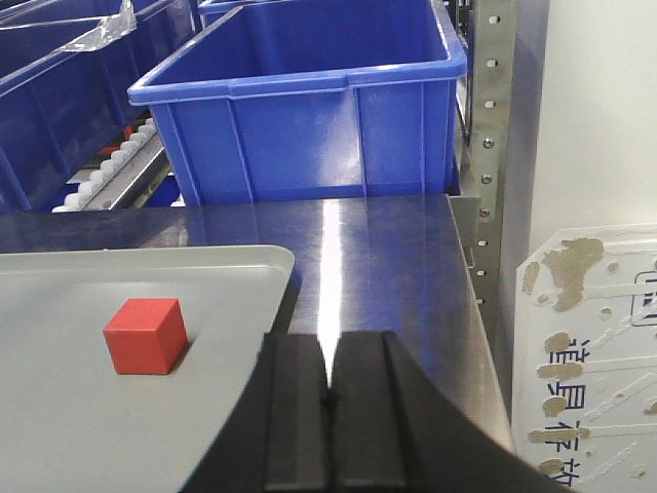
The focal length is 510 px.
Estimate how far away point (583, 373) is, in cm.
86.7
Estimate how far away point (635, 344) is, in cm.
84.2
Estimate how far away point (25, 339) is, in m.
0.379
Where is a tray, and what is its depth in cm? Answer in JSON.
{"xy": [85, 426], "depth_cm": 29.6}
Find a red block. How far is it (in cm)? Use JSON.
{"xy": [145, 334], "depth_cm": 31.3}
